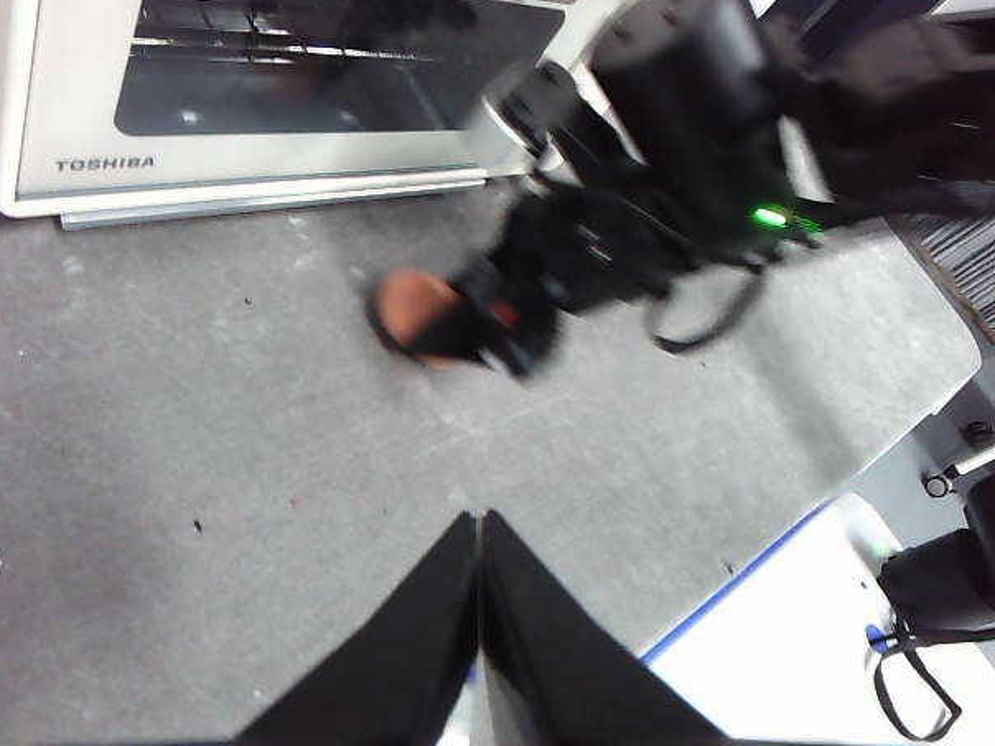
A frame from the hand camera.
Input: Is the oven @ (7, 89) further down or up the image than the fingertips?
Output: In the image, the oven @ (7, 89) appears further up.
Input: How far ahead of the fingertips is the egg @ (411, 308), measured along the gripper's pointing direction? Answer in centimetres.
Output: That'd be 28.9 cm.
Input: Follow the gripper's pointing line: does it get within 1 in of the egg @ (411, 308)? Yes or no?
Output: No.
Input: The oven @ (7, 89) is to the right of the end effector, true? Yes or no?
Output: No.
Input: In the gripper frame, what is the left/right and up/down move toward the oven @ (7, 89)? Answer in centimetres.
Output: Go 16.6 cm left and 6.5 cm up.
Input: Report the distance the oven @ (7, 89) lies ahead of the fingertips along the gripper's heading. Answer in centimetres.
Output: Around 17.3 cm to go.
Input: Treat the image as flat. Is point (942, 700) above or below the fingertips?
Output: In the image, point (942, 700) is below the fingertips.
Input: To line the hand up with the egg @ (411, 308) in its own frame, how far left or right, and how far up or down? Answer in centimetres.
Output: You'd move 3.9 cm left and 5.1 cm down.
